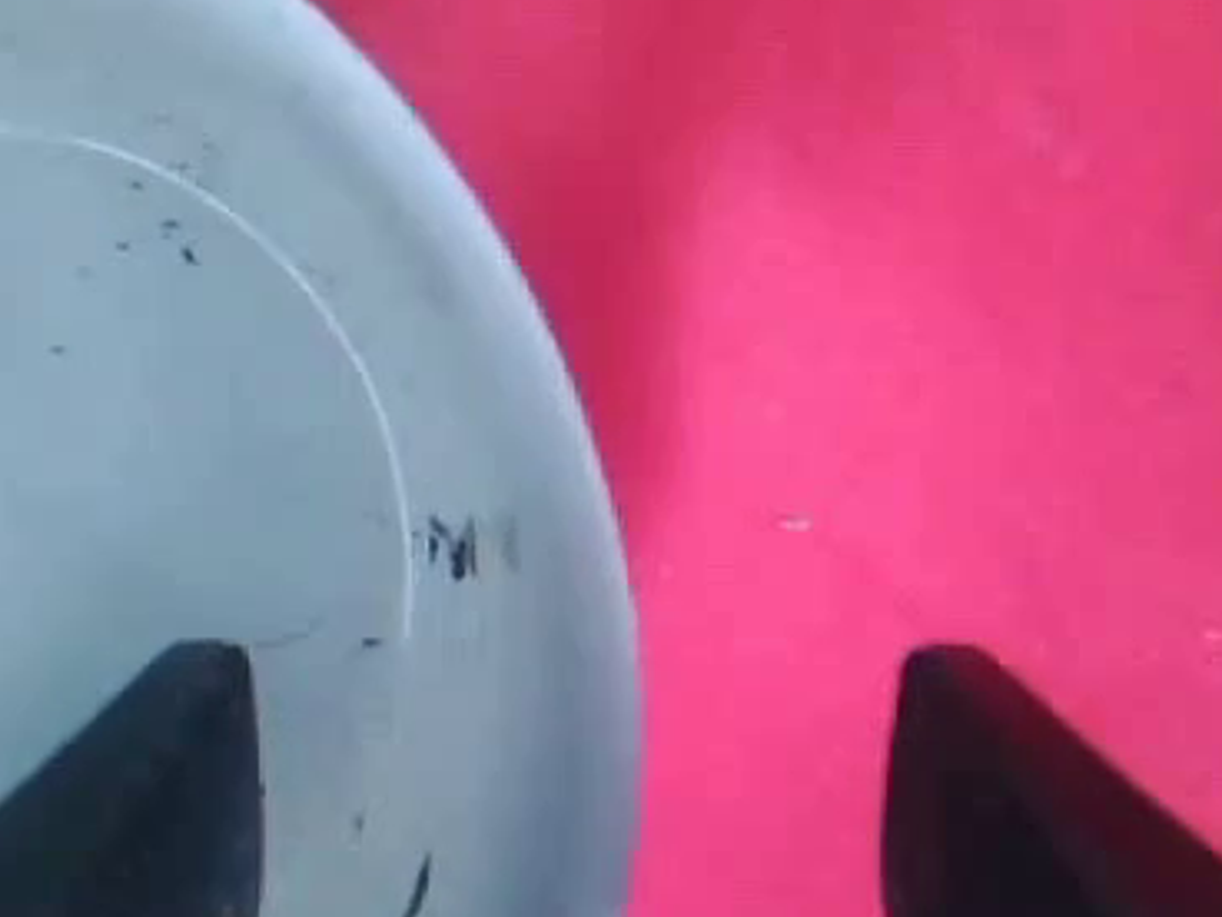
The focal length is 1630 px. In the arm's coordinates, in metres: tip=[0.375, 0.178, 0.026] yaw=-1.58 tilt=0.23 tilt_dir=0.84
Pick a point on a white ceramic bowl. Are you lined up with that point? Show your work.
White ceramic bowl: at (11, 320)
Spot straight below the gripper: (589, 766)
Error right in the image ≈ -0.062 m
Error up in the image ≈ 0.023 m
Image right, in the arm's axes = (cos(yaw), sin(yaw)) = (cos(-1.58), sin(-1.58)) = (-0.009, -1.000)
Image up, in the arm's axes = (-sin(yaw), cos(yaw)) = (1.000, -0.009)
Move = error right × image right + error up × image up = -0.062 × (-0.009, -1.000) + 0.023 × (1.000, -0.009) = (0.024, 0.062) m
New position = tip + move = (0.375, 0.178) + (0.024, 0.062) = (0.399, 0.240) m
Distance to move = √(0.024² + 0.062²) = 0.066 m
Lined up (within 0.02 m)? 0.066 ≥ 0.02, so no
